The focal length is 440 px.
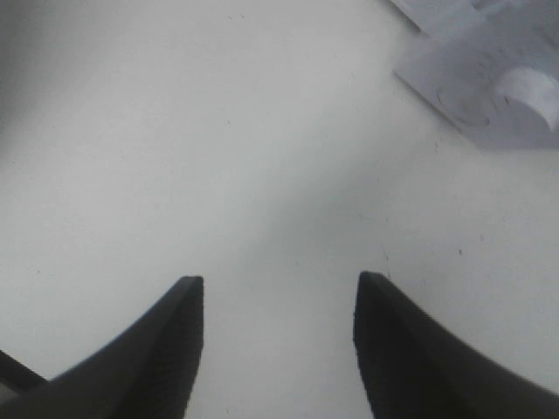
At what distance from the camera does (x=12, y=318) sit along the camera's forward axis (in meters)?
0.29

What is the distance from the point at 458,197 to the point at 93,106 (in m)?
0.26

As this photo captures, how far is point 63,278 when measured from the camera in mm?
298

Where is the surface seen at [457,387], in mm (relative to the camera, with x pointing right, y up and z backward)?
(27, -30, -68)

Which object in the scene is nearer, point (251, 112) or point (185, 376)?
point (185, 376)

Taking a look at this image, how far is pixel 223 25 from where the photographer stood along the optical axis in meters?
0.29

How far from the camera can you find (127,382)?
69 millimetres

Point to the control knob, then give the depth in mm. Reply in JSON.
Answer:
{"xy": [528, 92], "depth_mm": 203}

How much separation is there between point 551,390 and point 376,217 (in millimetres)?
200

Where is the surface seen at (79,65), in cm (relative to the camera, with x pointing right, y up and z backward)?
(-13.1, 8.4, -29.0)

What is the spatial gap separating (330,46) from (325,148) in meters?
0.07

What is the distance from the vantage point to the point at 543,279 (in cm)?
33.5

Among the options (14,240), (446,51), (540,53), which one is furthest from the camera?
(14,240)

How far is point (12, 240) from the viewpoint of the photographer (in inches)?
11.51

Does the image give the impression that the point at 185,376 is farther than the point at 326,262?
No

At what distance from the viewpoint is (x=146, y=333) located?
0.282 feet

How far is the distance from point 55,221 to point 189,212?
0.09m

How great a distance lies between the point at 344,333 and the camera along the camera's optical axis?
12.68 inches
